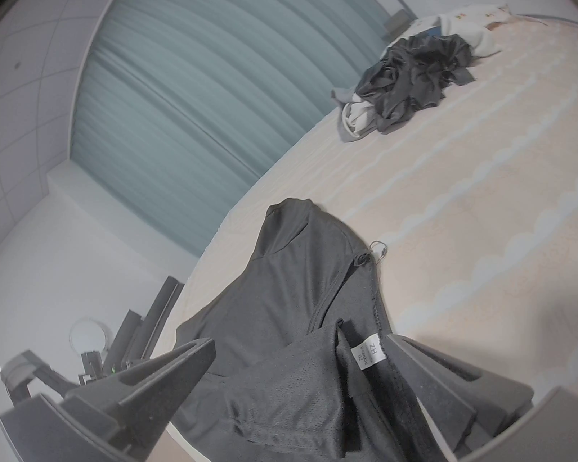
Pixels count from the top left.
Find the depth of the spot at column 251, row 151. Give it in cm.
The distance from the camera to the spot at column 251, row 151 is 158.9 cm.

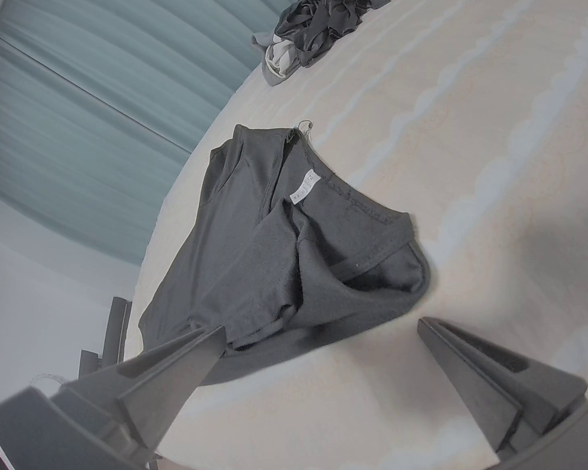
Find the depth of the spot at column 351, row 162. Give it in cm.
The distance from the camera to the spot at column 351, row 162 is 15.0 cm.

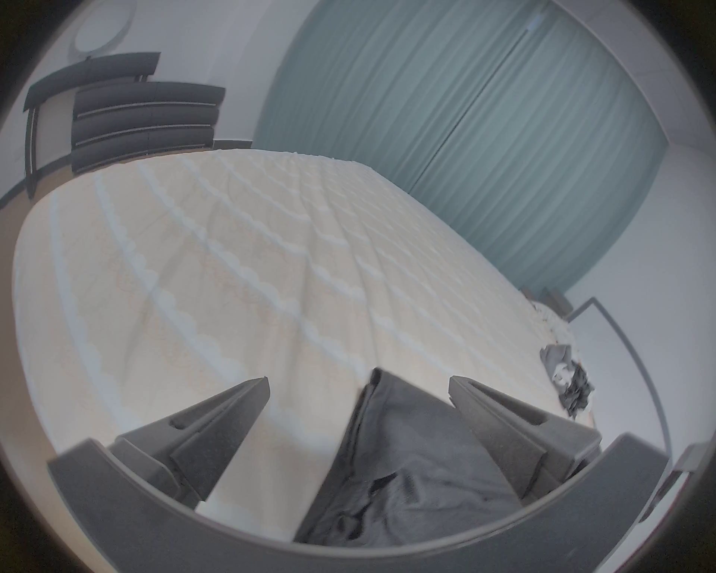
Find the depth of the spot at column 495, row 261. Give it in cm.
The distance from the camera to the spot at column 495, row 261 is 142.6 cm.

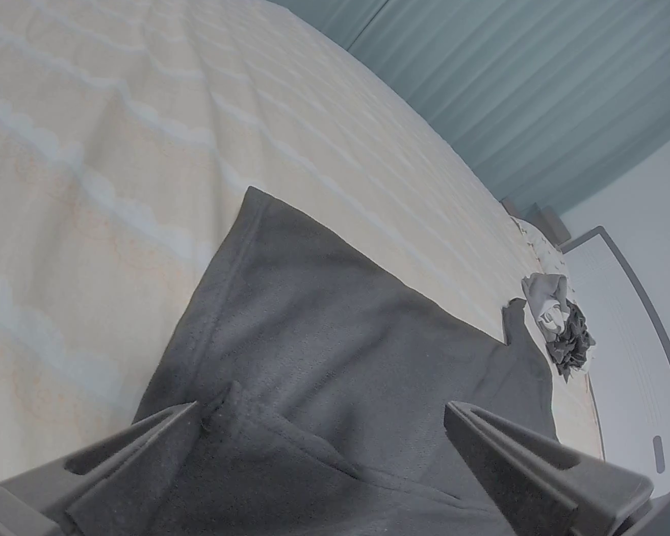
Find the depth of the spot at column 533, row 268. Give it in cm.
The distance from the camera to the spot at column 533, row 268 is 95.4 cm.

